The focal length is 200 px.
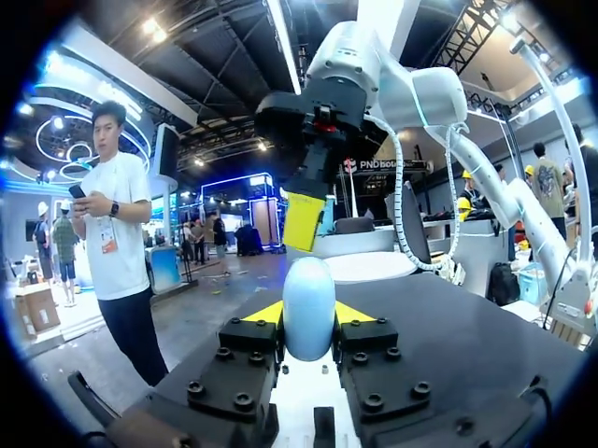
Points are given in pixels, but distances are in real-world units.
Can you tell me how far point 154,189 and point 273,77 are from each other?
395.8 centimetres

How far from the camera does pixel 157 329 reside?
1.406m

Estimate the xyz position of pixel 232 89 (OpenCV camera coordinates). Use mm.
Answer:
(-2164, -3991, 4283)

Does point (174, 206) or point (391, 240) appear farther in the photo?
point (174, 206)

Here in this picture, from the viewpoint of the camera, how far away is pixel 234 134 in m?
5.900

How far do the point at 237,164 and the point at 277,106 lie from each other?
6.745 m

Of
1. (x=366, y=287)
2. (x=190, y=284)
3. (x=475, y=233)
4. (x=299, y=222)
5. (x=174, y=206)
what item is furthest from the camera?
(x=174, y=206)

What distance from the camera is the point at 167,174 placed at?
255.0 centimetres

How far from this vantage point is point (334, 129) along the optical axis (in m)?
0.159

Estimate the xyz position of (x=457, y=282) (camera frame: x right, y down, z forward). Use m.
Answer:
(1.061, 0.383, 1.064)

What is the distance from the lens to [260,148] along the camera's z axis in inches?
239.46

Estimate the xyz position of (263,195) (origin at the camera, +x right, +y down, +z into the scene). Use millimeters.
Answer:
(-1363, -1004, 5828)

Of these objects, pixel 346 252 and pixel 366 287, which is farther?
pixel 346 252

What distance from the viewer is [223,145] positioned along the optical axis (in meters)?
5.863

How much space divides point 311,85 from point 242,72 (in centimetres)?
548.6

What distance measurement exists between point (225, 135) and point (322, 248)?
623.2cm

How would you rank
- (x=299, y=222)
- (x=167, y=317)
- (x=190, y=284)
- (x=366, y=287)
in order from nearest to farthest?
(x=299, y=222) → (x=366, y=287) → (x=167, y=317) → (x=190, y=284)

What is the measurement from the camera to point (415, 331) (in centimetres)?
30.3

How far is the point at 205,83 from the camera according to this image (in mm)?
3857

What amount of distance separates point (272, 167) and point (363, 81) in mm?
6318

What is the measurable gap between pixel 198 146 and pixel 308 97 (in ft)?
23.780

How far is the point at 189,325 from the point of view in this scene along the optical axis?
5.292 ft

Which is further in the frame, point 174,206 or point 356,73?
point 174,206
